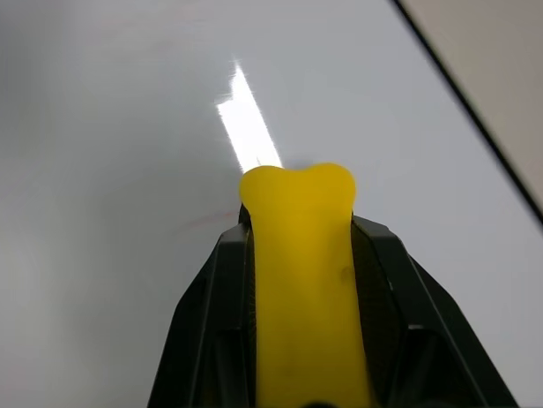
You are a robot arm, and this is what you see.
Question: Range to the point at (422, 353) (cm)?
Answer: About 6.2 centimeters.

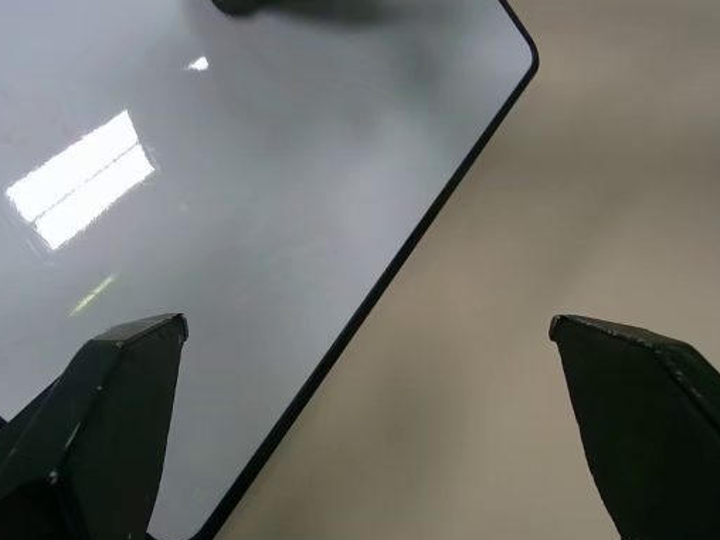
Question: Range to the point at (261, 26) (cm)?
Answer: About 18.1 centimeters.

